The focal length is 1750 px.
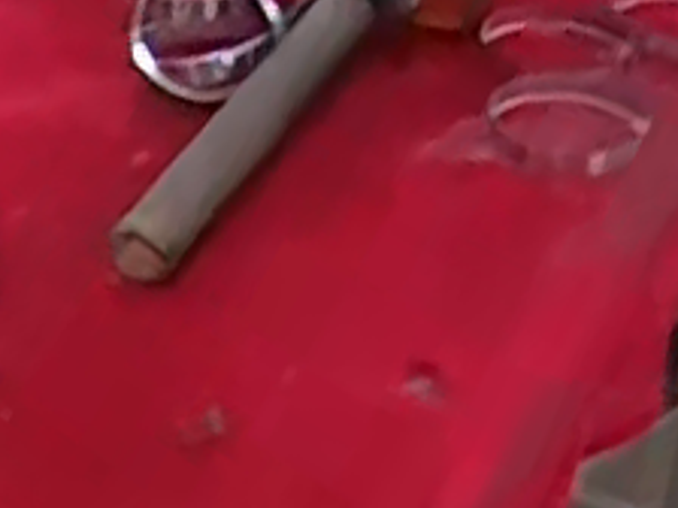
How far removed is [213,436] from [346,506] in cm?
5.5

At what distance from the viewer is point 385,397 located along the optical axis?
2.068ft

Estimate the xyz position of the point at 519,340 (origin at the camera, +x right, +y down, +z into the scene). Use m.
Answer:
(0.075, 0.036, 0.750)

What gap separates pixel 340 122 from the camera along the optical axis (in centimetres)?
76.2

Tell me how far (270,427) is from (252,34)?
258 mm

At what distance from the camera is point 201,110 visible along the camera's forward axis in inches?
30.13

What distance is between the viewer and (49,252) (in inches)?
26.73

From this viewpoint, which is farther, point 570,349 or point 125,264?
point 570,349

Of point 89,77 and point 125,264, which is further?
point 89,77

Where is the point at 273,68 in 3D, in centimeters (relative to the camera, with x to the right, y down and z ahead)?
(-2.7, -7.9, 73.8)

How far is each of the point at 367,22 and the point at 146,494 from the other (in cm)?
26.3

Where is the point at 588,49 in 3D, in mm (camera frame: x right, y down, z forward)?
(110, -91, 797)

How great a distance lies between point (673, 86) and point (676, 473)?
415 millimetres

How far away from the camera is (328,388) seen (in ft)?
1.996

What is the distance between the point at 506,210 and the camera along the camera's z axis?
721 millimetres

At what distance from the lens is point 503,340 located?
74.2 centimetres

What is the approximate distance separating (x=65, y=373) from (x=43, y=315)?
33 mm

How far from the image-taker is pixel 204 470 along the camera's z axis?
584 mm

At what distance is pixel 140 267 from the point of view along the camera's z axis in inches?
26.26

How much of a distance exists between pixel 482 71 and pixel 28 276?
0.765ft
